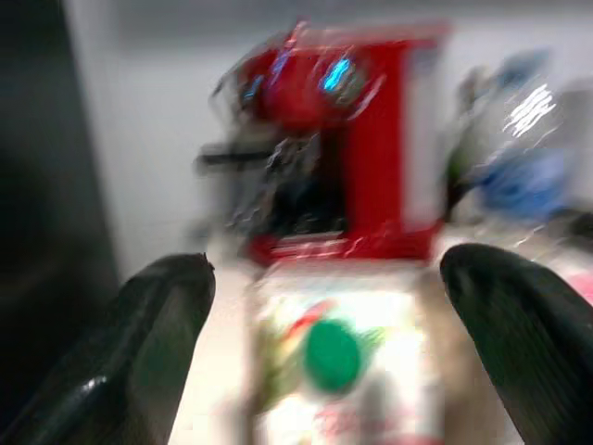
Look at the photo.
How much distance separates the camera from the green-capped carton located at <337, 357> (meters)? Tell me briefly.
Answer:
Somewhere near 0.160 m.
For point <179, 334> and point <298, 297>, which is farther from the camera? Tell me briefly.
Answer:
That's point <298, 297>.
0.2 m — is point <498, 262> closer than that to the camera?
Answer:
Yes.
